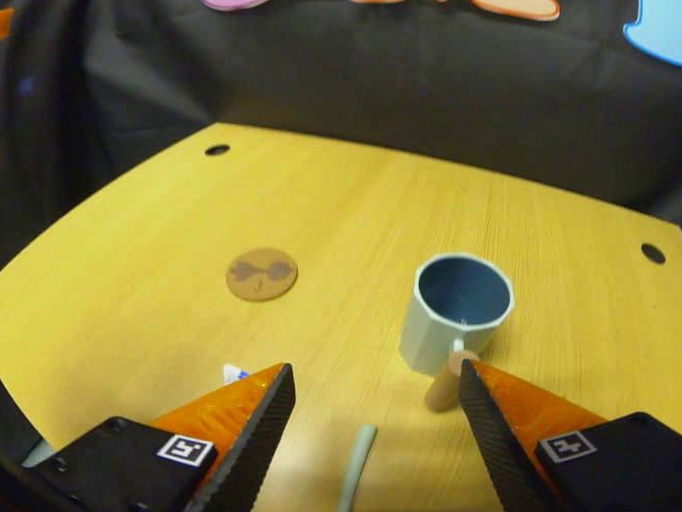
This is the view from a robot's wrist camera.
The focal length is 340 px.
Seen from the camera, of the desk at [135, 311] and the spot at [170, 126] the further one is the spot at [170, 126].
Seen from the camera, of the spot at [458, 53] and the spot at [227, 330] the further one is the spot at [458, 53].
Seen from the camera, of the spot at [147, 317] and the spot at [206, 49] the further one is the spot at [206, 49].
